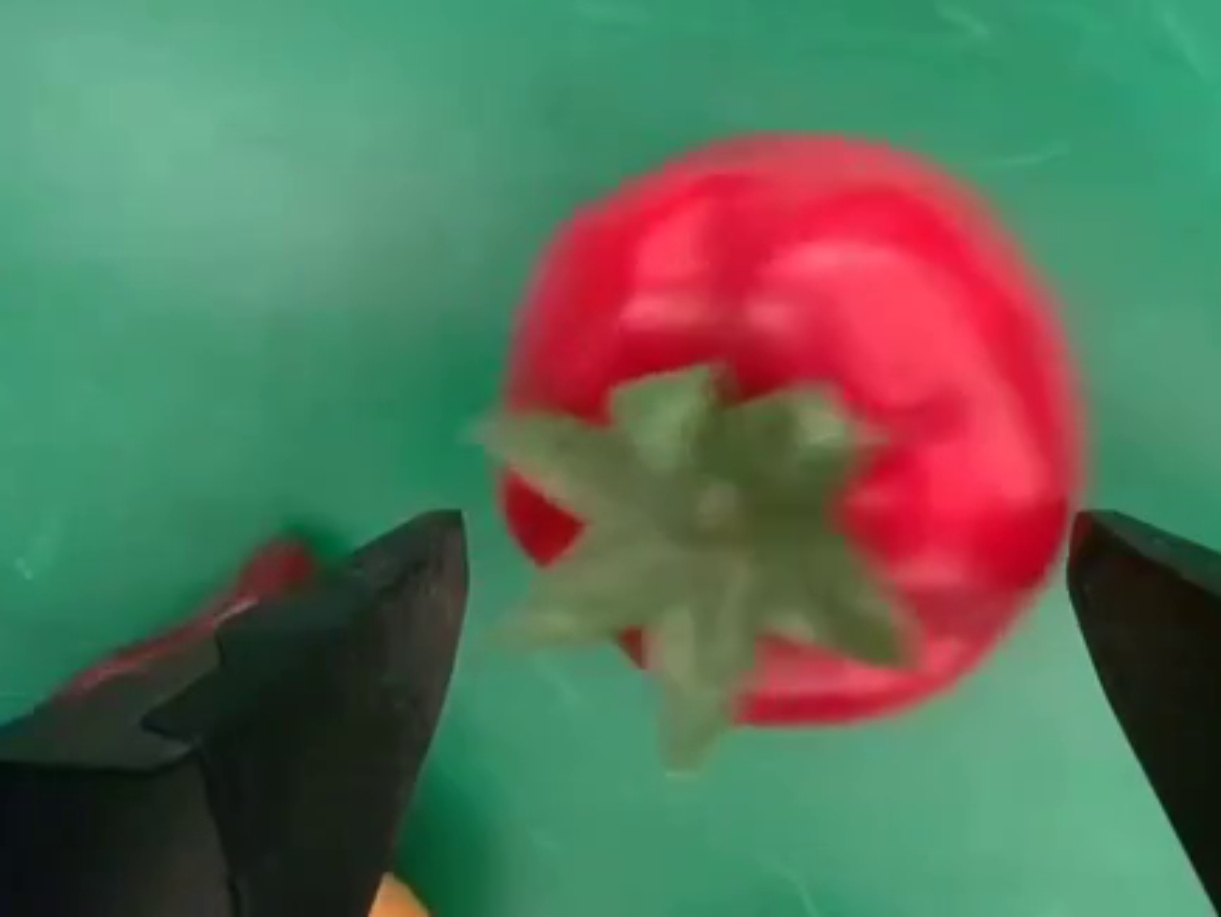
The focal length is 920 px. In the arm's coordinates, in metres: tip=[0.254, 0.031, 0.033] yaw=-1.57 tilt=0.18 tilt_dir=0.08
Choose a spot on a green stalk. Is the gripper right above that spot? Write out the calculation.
Green stalk: pixel (791, 440)
Going straight down, the gripper lands at: (793, 567)
Error right in the picture ≈ -0.002 m
Error up in the picture ≈ 0.018 m
Picture right, in the arm's axes = (cos(yaw), sin(yaw)) = (cos(-1.57), sin(-1.57)) = (0.001, -1.000)
Picture up, in the arm's axes = (-sin(yaw), cos(yaw)) = (1.000, 0.001)
Move = error right × picture right + error up × picture up = -0.002 × (0.001, -1.000) + 0.018 × (1.000, 0.001) = (0.018, 0.002) m
New position = tip + move = (0.254, 0.031) + (0.018, 0.002) = (0.272, 0.033) m
Length of the move = √(0.018² + 0.002²) = 0.018 m
Lined up (within 0.02 m)? 0.018 < 0.02, so yes
